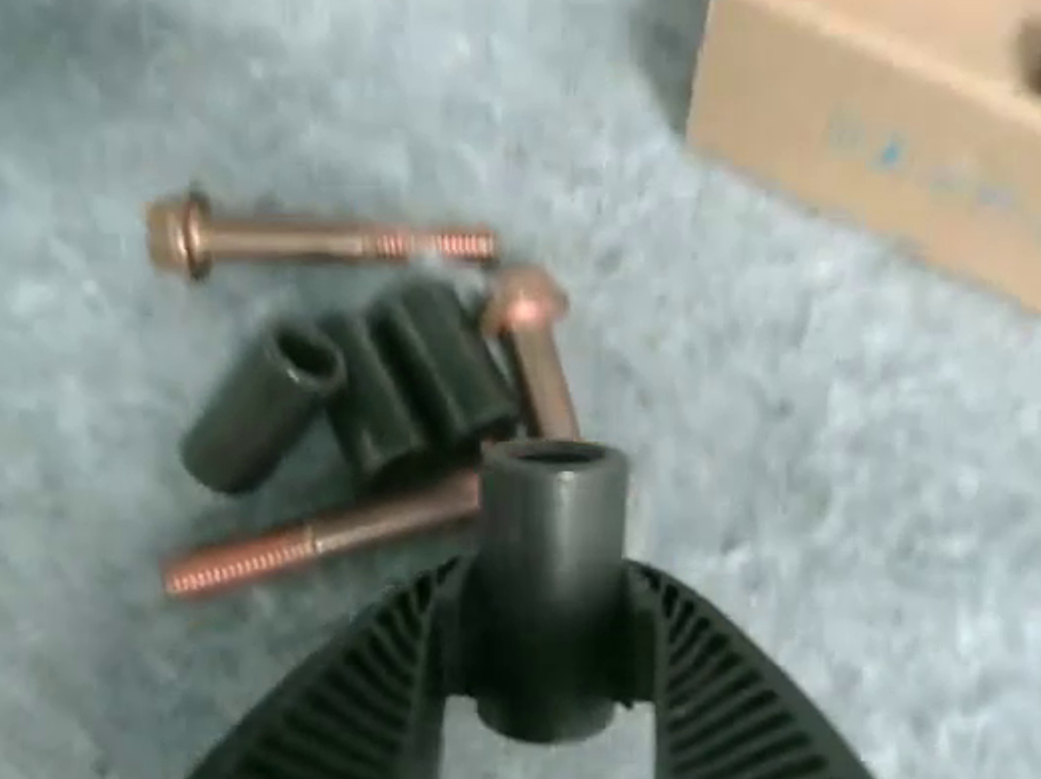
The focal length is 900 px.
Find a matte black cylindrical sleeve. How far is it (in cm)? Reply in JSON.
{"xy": [282, 380], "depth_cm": 16.3}
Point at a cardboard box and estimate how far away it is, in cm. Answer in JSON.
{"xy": [864, 78], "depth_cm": 17.5}
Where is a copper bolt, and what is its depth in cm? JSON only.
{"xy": [184, 238], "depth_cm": 19.1}
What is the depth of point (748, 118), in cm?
20.0
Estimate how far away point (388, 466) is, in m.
0.175
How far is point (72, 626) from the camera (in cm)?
17.2
